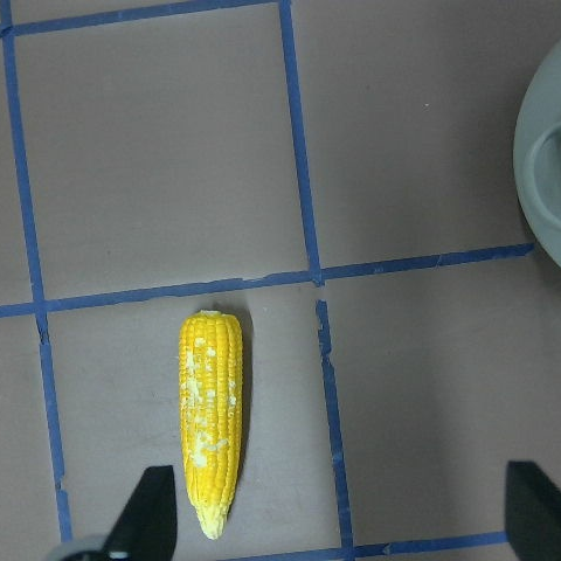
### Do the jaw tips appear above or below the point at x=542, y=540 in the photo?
above

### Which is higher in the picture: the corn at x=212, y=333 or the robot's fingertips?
the corn at x=212, y=333

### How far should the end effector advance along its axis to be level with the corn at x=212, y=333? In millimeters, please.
256

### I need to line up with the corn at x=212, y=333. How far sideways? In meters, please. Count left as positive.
+0.076

